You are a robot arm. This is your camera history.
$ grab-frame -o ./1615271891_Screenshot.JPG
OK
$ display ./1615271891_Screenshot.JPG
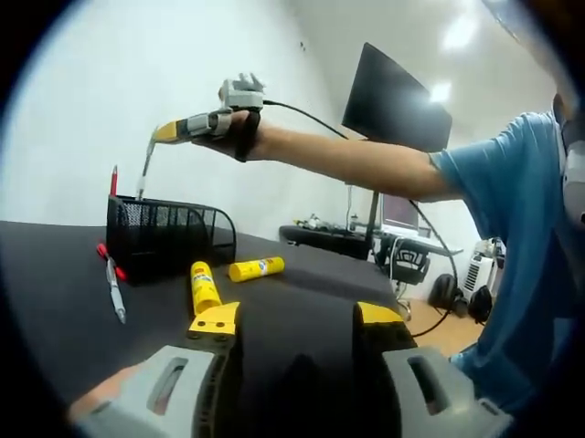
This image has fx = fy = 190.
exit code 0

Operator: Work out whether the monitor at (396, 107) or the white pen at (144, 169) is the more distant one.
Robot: The monitor
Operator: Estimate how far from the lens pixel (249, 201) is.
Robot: Approx. 40.8 inches
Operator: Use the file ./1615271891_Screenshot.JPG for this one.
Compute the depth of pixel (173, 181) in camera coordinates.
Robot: Approx. 22.9 inches
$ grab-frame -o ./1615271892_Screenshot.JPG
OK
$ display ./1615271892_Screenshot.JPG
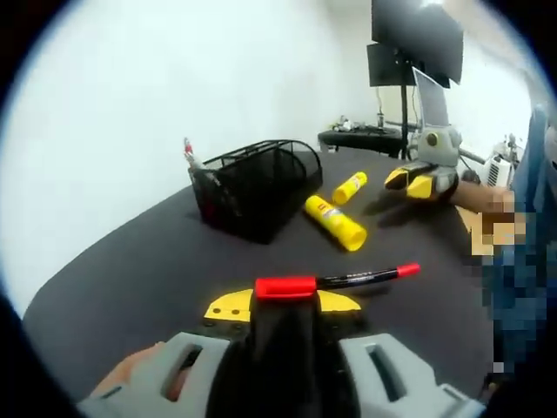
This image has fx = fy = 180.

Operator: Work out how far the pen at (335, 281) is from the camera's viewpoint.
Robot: Approx. 5.1 inches
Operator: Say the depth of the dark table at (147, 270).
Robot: Approx. 8.1 inches
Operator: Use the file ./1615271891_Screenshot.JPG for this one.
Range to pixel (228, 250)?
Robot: Approx. 14.1 inches
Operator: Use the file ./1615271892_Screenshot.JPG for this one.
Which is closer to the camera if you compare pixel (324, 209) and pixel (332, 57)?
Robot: Pixel (324, 209)
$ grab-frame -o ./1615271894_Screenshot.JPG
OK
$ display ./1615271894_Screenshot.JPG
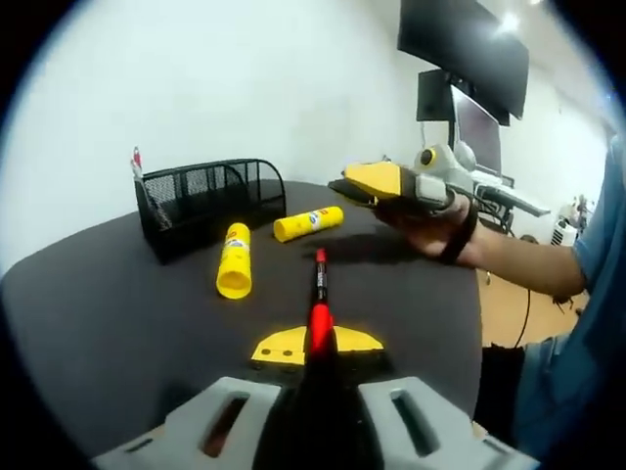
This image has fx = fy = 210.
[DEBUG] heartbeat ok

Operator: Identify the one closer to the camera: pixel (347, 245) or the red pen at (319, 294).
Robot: The red pen at (319, 294)
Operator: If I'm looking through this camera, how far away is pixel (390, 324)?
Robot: Approx. 5.6 inches
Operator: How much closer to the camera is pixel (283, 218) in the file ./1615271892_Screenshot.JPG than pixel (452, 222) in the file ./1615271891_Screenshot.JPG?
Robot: 60.0 inches
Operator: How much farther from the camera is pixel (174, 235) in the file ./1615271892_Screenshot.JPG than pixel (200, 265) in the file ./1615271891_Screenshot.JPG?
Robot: 2.1 inches
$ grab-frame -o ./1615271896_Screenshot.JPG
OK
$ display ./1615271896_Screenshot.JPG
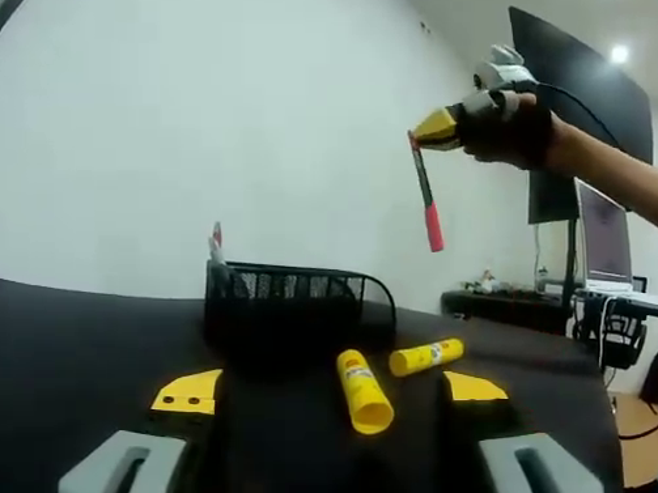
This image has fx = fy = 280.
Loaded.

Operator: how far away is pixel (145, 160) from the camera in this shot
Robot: Approx. 17.9 inches
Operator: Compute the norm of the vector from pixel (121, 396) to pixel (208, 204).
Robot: Approx. 19.0 inches
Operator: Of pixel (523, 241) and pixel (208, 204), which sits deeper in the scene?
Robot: Pixel (523, 241)
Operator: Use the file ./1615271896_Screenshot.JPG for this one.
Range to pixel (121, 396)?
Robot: Approx. 5.5 inches
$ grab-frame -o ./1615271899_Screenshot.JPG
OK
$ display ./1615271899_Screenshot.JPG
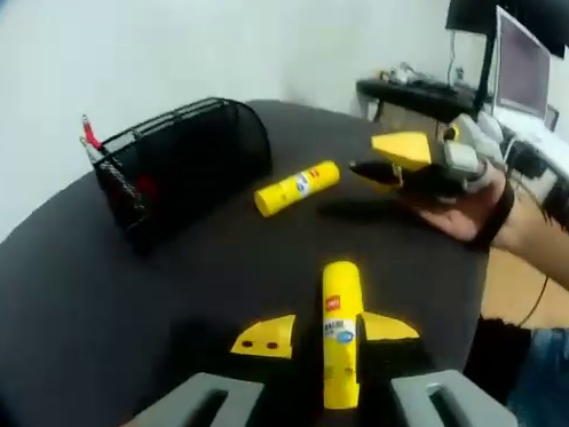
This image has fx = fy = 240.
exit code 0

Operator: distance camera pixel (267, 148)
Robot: Approx. 14.2 inches
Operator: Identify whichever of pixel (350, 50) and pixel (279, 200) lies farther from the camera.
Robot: Pixel (350, 50)
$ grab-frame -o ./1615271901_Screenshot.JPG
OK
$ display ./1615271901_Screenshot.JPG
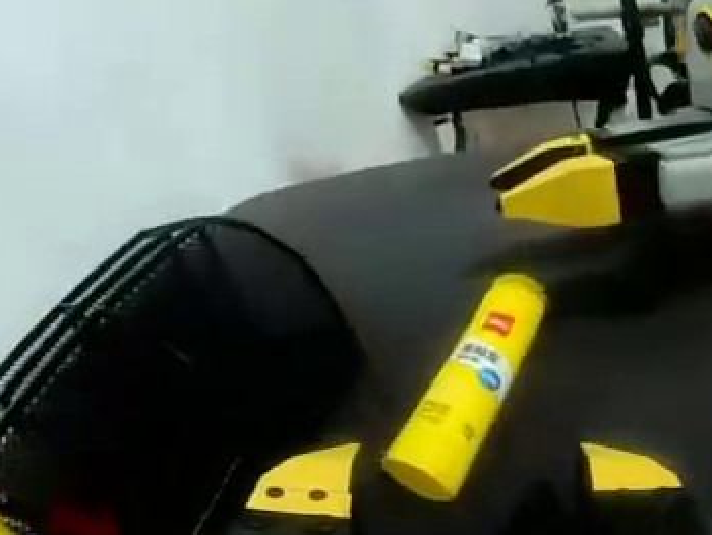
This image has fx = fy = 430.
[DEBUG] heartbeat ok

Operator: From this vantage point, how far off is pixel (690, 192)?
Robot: Approx. 5.1 inches
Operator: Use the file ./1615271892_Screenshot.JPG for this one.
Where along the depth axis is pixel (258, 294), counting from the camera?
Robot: Approx. 4.8 inches
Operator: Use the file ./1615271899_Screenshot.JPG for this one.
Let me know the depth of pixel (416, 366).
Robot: Approx. 2.3 inches
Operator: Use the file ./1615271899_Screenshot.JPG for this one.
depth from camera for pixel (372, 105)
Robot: Approx. 47.8 inches
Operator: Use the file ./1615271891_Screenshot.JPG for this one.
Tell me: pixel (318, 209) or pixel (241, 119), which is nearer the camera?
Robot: Pixel (241, 119)
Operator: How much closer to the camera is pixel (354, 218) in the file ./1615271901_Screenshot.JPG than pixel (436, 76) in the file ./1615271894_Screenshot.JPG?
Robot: 13.9 inches
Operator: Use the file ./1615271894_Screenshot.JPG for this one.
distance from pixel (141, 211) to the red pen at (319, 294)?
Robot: Approx. 11.6 inches
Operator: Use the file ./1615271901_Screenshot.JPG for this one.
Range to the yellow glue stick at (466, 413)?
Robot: Approx. 5.9 inches
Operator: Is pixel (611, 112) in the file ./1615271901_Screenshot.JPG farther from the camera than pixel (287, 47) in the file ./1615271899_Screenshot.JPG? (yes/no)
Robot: Yes
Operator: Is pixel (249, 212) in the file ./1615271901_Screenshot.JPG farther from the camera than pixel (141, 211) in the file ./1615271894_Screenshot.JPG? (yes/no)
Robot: Yes
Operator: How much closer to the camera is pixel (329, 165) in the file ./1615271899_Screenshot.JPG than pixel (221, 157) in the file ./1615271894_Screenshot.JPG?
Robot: 11.8 inches
